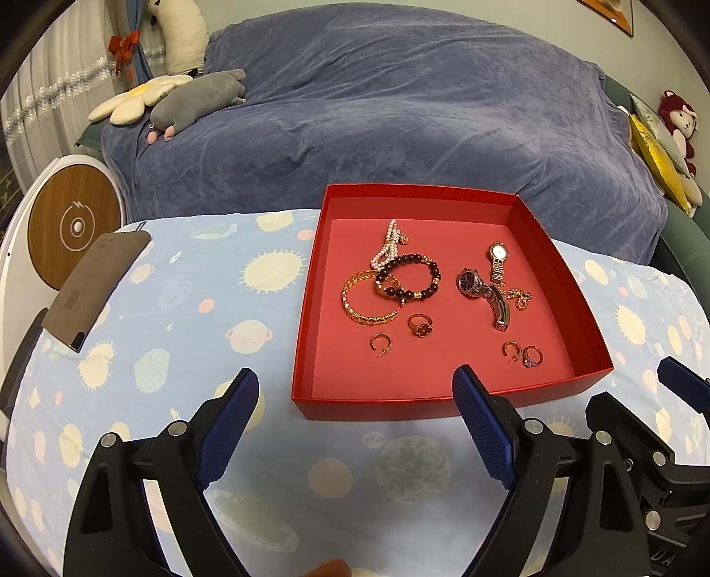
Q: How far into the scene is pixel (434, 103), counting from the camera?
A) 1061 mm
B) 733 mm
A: B)
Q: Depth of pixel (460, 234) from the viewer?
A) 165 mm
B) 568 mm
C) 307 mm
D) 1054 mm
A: C)
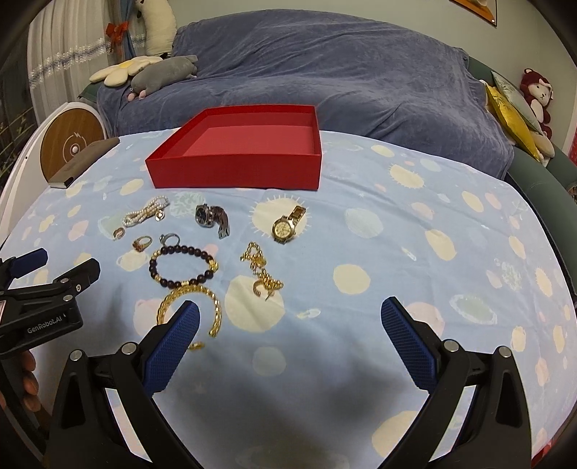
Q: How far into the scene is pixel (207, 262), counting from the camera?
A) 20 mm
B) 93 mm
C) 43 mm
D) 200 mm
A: D)
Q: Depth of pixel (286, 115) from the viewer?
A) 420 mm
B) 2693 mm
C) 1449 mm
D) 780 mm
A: A)
